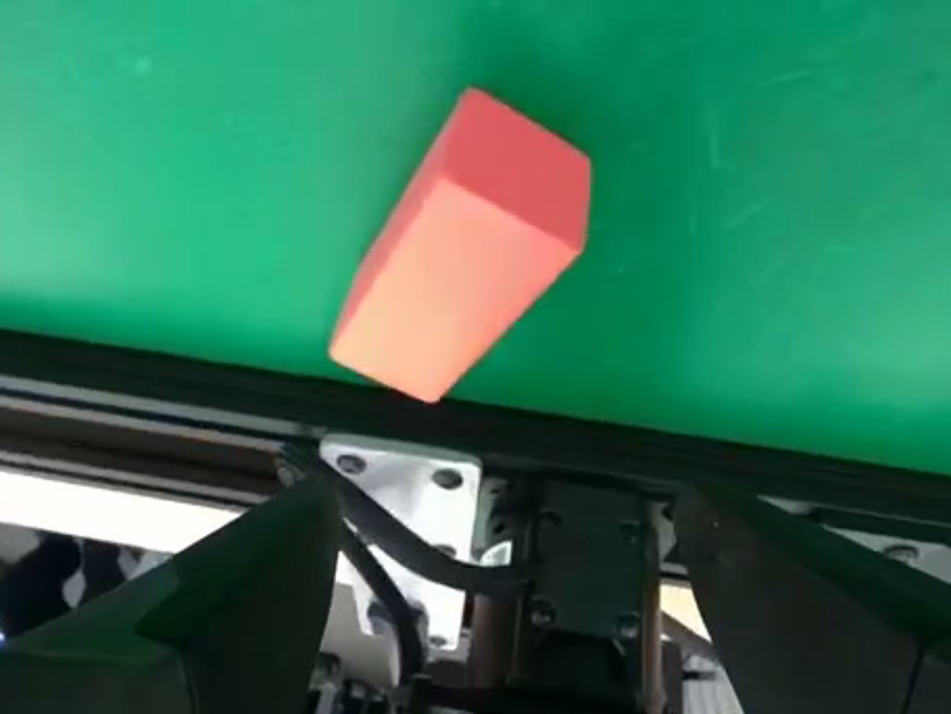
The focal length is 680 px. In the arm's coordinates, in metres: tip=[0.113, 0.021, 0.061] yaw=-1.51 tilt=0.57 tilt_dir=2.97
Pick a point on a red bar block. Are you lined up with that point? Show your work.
Red bar block: at (482, 239)
Spot straight below the gripper: (546, 291)
Error right in the image ≈ -0.013 m
Error up in the image ≈ 0.013 m
Image right, in the arm's axes = (cos(yaw), sin(yaw)) = (cos(-1.51), sin(-1.51)) = (0.061, -0.998)
Image up, in the arm's axes = (-sin(yaw), cos(yaw)) = (0.998, 0.061)
Move = error right × image right + error up × image up = -0.013 × (0.061, -0.998) + 0.013 × (0.998, 0.061) = (0.012, 0.014) m
Goal = tip + move = (0.113, 0.021) + (0.012, 0.014) = (0.125, 0.035) m
Length of the move = √(0.012² + 0.014²) = 0.018 m
Lined up (within 0.02 m)? 0.018 < 0.02, so yes
